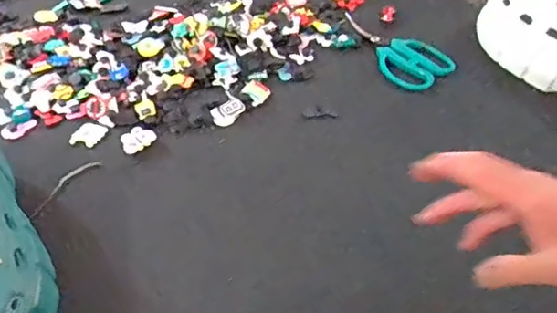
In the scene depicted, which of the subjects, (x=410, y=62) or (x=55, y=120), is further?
(x=410, y=62)

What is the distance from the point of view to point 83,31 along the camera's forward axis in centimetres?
71.4

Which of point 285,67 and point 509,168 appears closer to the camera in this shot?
point 509,168

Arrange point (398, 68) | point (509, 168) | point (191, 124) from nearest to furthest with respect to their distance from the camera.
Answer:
1. point (509, 168)
2. point (191, 124)
3. point (398, 68)

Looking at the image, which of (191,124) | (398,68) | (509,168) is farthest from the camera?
(398,68)

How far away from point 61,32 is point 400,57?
1.406 ft

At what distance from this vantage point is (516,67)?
2.126ft

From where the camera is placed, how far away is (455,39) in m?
0.694

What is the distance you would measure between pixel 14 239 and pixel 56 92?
0.825 ft

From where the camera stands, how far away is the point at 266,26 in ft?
2.332

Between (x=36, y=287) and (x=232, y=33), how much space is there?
0.414m

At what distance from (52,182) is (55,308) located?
0.528 ft

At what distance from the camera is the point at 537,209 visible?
0.350 metres

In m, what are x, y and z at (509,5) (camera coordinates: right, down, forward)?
(0.281, -0.182, 0.672)

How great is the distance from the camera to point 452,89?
67.4 cm

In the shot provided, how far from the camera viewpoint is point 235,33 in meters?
0.717

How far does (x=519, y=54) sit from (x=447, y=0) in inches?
5.07

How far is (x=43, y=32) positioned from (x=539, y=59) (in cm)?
60.1

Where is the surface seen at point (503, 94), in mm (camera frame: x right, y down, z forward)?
(265, -73, 649)

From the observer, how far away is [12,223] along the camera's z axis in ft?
1.441

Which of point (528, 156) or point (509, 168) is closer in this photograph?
point (509, 168)

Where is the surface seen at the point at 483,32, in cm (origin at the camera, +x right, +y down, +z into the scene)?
(25.7, -15.5, 69.5)

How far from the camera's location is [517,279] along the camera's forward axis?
13.31 inches
